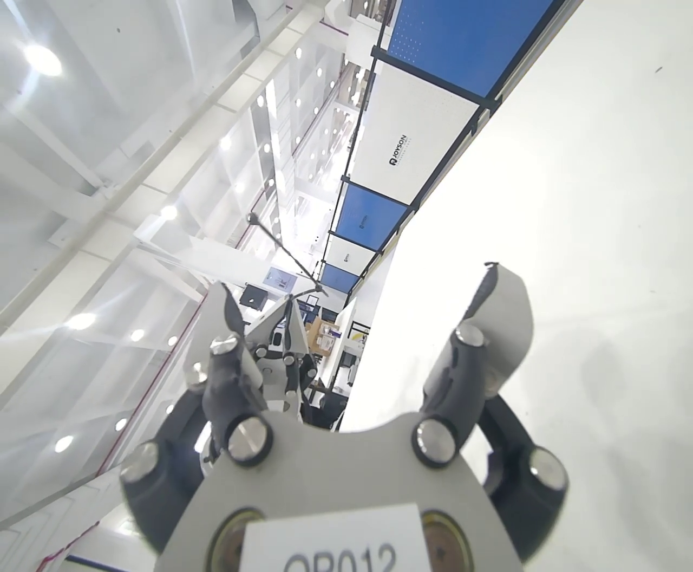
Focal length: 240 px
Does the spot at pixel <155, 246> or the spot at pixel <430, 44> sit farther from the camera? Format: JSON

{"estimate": "spot at pixel <155, 246>"}

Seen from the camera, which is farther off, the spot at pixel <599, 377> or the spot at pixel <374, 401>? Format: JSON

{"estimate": "spot at pixel <374, 401>"}

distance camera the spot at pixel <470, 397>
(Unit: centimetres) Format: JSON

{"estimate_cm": 6.6}

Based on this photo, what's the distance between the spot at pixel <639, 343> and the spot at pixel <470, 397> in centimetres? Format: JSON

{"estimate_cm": 11.7}

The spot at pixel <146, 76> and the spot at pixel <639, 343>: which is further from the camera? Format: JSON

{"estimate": "spot at pixel <146, 76>"}

